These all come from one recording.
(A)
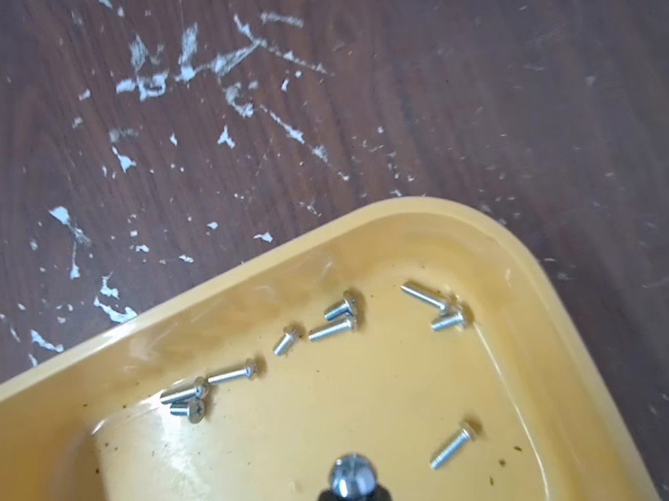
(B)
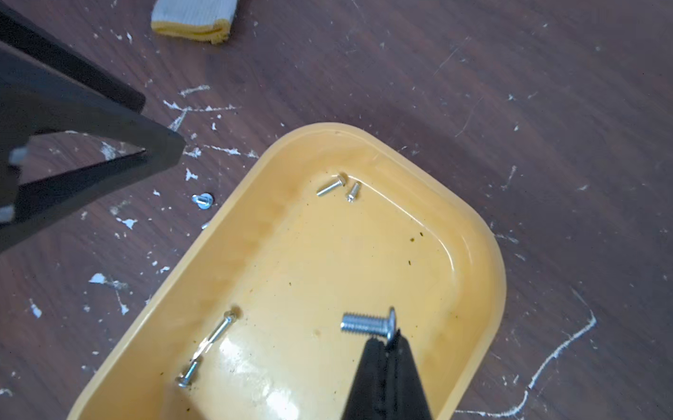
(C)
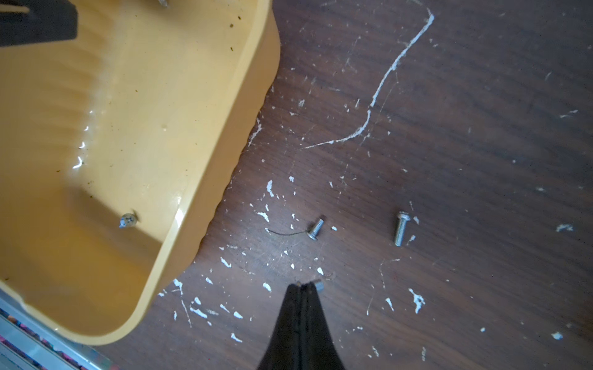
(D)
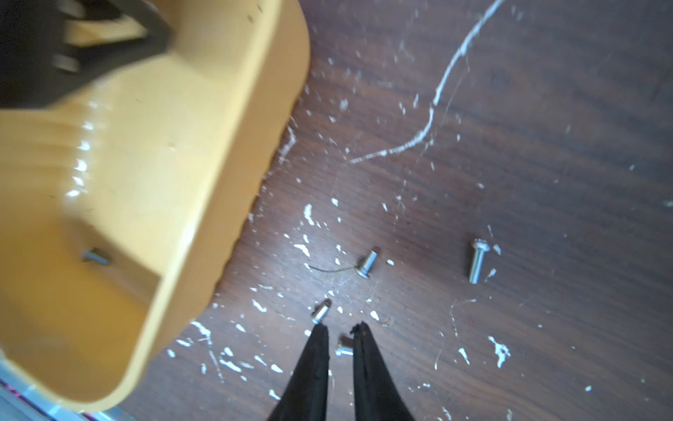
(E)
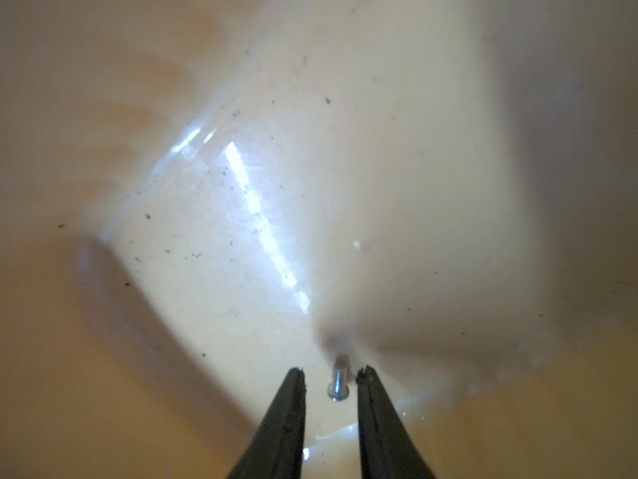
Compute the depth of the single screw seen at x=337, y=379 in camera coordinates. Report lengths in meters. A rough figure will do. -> 0.11
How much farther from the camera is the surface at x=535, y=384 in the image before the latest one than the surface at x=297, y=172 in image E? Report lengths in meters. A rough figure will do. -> 0.05
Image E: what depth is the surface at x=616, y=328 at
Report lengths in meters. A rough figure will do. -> 0.09
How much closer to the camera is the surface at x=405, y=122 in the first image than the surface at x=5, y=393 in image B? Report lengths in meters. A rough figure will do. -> 0.04
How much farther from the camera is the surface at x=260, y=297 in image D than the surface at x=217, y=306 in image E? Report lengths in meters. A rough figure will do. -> 0.05
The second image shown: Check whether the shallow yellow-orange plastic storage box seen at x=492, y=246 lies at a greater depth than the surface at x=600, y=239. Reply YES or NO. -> NO
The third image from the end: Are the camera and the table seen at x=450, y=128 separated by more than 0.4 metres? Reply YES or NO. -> NO
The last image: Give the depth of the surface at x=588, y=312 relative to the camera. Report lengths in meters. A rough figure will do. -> 0.09
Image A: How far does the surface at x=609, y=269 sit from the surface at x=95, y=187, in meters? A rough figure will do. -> 0.26
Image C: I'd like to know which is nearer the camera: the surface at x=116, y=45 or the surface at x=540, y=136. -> surface at x=540, y=136
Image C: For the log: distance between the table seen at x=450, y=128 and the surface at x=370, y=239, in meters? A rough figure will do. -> 0.09
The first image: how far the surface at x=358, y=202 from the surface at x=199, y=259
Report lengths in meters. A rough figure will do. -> 0.09
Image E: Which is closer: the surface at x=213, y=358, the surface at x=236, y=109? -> surface at x=236, y=109
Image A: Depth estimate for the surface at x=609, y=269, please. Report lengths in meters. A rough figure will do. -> 0.21
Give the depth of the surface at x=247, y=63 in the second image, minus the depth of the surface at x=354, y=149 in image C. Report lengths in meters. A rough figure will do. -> 0.12
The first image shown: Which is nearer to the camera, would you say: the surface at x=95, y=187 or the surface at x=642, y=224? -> surface at x=642, y=224
